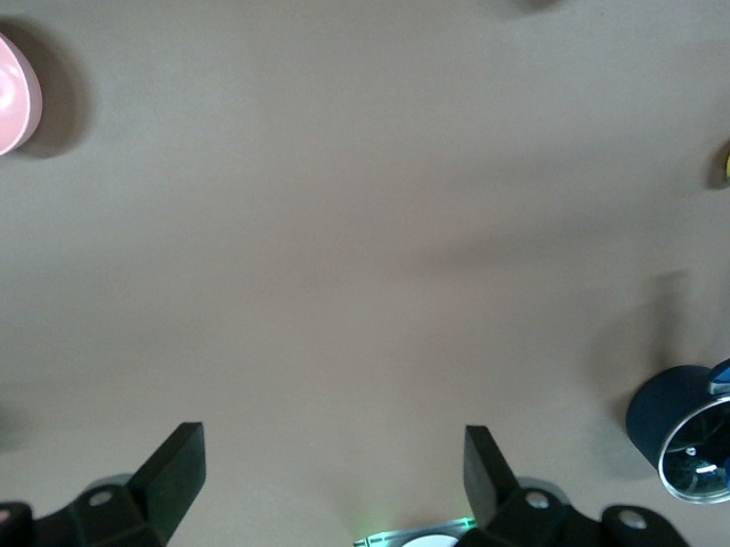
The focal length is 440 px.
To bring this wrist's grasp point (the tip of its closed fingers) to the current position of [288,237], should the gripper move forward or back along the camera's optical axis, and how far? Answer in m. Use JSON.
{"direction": "forward", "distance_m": 0.364}

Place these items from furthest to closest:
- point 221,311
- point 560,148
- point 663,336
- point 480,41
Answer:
point 663,336 → point 221,311 → point 560,148 → point 480,41

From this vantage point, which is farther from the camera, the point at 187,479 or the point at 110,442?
the point at 110,442

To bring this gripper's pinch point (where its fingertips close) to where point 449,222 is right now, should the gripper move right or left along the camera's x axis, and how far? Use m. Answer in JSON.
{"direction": "right", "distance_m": 0.110}

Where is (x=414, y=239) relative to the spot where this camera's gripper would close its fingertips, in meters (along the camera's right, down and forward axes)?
(0.068, -0.103, 0.374)

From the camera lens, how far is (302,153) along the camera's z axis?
0.496 m

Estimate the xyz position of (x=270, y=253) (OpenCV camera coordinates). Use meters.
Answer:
(-0.117, -0.026, 0.533)

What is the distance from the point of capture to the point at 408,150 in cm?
50.2

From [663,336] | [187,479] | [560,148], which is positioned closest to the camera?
[187,479]

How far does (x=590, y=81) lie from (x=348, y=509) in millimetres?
667

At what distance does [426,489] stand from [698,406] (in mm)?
382

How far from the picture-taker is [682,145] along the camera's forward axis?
1.697 ft

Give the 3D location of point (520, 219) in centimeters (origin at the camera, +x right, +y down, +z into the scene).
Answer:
(18.6, -6.8, 53.6)

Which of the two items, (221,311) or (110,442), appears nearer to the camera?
(221,311)

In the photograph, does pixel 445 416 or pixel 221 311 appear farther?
pixel 445 416

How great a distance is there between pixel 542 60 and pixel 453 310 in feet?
1.004

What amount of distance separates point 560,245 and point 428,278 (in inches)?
6.72

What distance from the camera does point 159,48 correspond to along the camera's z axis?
1.487ft

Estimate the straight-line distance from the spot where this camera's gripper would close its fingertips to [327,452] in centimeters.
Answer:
51.4

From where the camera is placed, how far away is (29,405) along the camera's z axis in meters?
0.583

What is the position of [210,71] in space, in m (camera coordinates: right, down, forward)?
(-0.166, -0.216, 0.463)

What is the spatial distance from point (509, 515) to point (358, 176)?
0.445 meters

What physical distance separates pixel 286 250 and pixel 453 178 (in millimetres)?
215

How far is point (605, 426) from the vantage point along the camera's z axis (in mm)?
649

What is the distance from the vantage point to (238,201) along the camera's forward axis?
1.672ft

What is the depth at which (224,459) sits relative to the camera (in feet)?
2.066

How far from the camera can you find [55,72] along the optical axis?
45.5 cm
